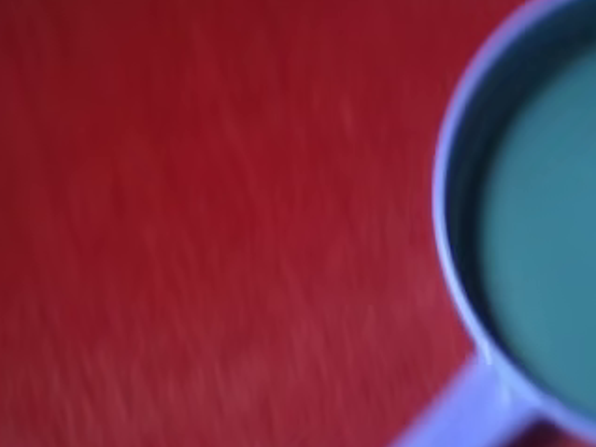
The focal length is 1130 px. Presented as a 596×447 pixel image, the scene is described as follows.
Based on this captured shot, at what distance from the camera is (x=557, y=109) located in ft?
1.16

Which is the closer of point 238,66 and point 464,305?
point 464,305

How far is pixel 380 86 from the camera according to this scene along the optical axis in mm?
366

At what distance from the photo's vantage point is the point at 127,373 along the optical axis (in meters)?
0.35

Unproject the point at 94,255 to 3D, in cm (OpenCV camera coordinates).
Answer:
(-6.2, 1.0, 36.1)

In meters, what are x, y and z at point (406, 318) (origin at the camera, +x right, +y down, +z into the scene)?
(0.033, 0.029, 0.342)

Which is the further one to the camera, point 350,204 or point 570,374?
point 350,204

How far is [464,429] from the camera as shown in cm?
28.9

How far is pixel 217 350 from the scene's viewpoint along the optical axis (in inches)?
13.67

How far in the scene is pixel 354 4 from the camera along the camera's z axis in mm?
376

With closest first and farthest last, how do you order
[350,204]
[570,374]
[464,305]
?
[464,305], [570,374], [350,204]

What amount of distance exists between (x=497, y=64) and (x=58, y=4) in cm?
15.0

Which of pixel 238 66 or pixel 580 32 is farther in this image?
pixel 238 66

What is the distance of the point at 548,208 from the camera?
1.127ft

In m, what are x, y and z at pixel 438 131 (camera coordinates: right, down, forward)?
(0.045, -0.029, 0.360)

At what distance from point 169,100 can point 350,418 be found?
0.389 feet

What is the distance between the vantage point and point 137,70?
0.38 metres

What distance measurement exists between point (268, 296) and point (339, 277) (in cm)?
2.2

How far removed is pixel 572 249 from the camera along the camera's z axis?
33.8cm

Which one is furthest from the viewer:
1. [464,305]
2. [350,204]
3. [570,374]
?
[350,204]

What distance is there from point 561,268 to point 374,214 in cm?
6.0

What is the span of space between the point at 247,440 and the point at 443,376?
0.201 feet

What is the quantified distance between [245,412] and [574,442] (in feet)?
0.32
